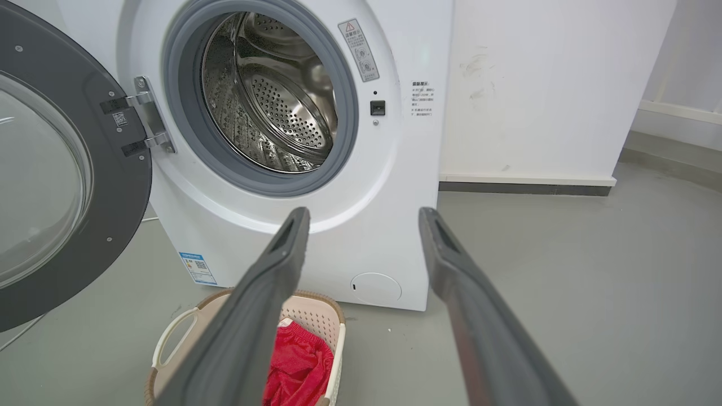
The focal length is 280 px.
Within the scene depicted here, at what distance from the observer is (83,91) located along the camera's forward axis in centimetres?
40.1

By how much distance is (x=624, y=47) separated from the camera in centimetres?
74.5

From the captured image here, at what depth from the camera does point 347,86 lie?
1.345 feet

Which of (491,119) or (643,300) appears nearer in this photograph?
(643,300)

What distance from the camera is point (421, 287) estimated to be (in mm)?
588

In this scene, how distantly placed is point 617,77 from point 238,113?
44.07 inches

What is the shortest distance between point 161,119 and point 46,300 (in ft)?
1.147

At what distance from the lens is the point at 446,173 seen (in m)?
1.059

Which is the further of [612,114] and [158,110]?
[612,114]

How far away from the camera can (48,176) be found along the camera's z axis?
38.9cm

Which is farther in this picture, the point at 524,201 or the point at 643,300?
the point at 524,201

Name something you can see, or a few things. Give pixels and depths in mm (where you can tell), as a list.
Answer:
- beige laundry basket (170, 344)
- dark skirting (525, 189): 1031 mm
- washing machine (361, 226): 525 mm

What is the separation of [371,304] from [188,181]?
48.2 centimetres

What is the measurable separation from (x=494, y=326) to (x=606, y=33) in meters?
1.073

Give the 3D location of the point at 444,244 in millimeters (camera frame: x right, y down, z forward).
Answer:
(29, 14, 91)

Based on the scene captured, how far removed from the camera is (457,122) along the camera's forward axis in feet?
3.146

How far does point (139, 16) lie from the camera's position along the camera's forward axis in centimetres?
42.0

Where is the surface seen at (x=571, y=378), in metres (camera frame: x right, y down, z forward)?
(0.413, 0.340, 0.510)
